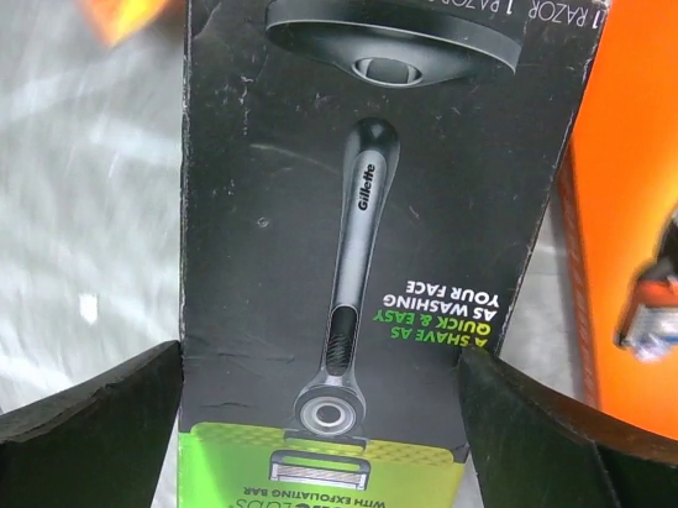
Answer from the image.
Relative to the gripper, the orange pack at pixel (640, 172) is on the right.
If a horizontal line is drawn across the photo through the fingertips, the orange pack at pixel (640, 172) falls above it.
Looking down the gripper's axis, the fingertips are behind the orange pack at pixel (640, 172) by 4.5 cm.
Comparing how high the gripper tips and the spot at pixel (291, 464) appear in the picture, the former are higher.
